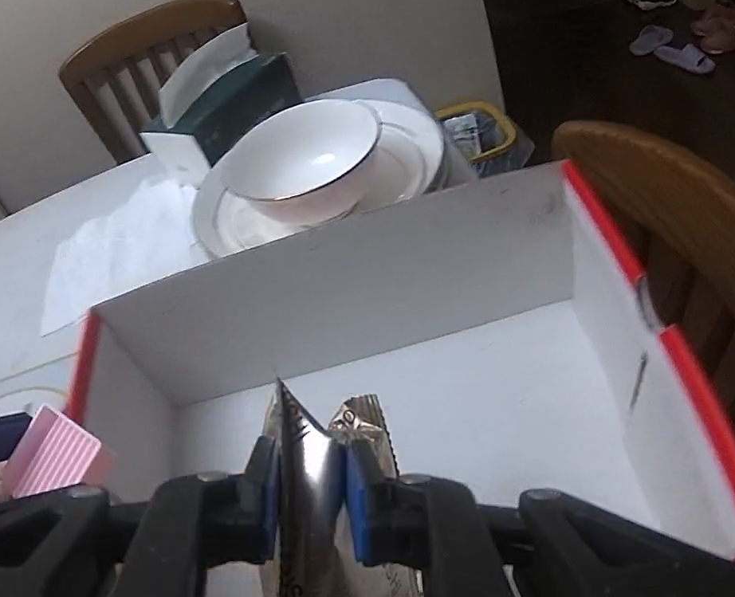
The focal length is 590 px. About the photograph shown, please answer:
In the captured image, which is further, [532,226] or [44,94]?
[44,94]

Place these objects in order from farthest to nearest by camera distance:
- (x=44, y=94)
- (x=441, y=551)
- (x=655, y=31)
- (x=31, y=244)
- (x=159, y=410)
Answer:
1. (x=655, y=31)
2. (x=44, y=94)
3. (x=31, y=244)
4. (x=159, y=410)
5. (x=441, y=551)

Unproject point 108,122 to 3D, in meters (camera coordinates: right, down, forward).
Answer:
(-0.589, -0.412, 1.238)

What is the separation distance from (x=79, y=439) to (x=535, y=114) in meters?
1.85

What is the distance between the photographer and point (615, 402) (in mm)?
314

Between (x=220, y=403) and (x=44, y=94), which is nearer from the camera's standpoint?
(x=220, y=403)

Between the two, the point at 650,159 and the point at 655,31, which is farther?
the point at 655,31

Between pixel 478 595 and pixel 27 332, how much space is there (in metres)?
0.56

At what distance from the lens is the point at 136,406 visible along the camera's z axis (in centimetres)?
33.6

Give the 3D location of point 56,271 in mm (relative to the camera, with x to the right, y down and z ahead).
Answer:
(-323, -30, 560)

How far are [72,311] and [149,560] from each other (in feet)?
1.66

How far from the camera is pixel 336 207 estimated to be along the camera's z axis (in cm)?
39.7

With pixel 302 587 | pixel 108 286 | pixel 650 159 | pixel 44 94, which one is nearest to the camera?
pixel 302 587

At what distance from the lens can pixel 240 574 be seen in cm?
29.1

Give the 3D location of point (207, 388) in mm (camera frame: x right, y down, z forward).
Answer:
(-106, 60, 383)

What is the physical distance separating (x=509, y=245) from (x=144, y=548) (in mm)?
289

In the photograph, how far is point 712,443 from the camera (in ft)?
0.60

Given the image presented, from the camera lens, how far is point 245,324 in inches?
13.62

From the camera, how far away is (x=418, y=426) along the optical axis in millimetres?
339

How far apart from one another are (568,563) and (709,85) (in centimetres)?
214.1

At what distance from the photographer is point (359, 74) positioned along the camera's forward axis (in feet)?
4.32

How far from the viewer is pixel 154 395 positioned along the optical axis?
366 mm

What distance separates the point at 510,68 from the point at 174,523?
2208 millimetres
